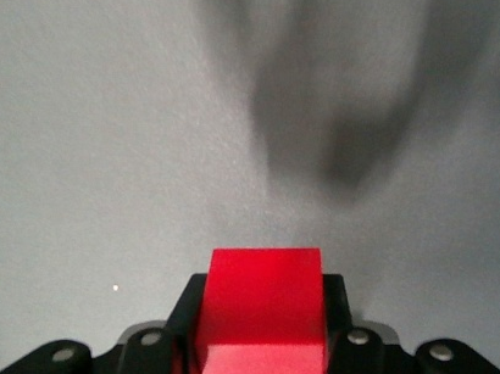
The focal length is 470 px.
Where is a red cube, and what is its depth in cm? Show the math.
Position in the image: (261, 321)
Endpoints: (194, 330), (327, 330)
Apparent span = 327 - 194 = 133 px
Physical span ≈ 3.6 cm
Depth = focal length × physical span / apparent span = 470 × 3.6 / 133 = 12.7 cm
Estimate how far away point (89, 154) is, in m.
0.186
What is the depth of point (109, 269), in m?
0.230
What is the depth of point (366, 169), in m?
0.176
